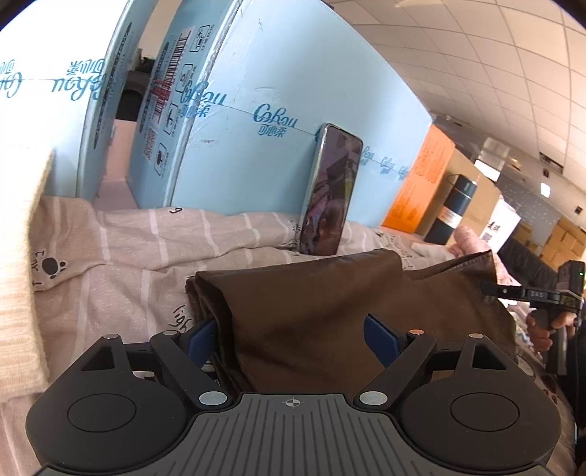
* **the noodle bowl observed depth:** Not in the image
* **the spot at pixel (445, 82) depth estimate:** 3.377 meters
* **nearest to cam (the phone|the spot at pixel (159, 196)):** The spot at pixel (159, 196)
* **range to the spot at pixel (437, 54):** 2.596 meters
